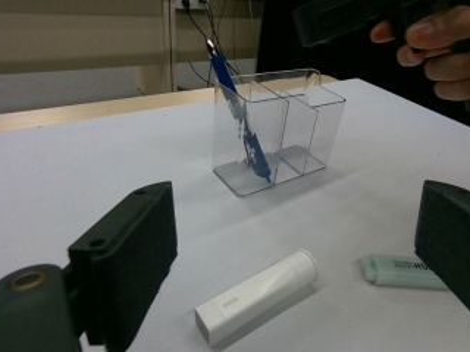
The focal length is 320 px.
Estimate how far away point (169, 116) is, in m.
0.44
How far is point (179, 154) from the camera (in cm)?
36.5
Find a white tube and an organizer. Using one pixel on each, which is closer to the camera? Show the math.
White tube: at (222, 314), depth ~ 19.2 cm
Organizer: at (281, 107), depth ~ 27.9 cm
Compare the depths: 19.2 < 27.9
Closer to the camera: white tube
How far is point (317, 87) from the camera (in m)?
0.36
